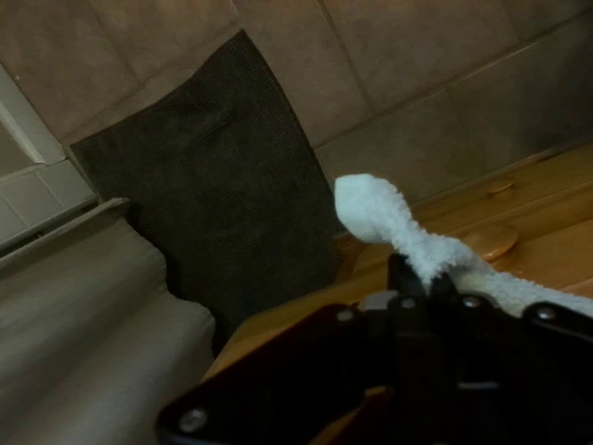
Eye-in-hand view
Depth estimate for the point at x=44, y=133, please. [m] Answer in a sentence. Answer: The distance from the camera to the point at x=44, y=133 comes out to 1.194 m.
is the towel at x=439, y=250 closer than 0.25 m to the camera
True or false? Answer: true
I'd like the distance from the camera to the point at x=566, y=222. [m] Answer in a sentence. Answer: By my estimate, the point at x=566, y=222 is 0.288 m from the camera.
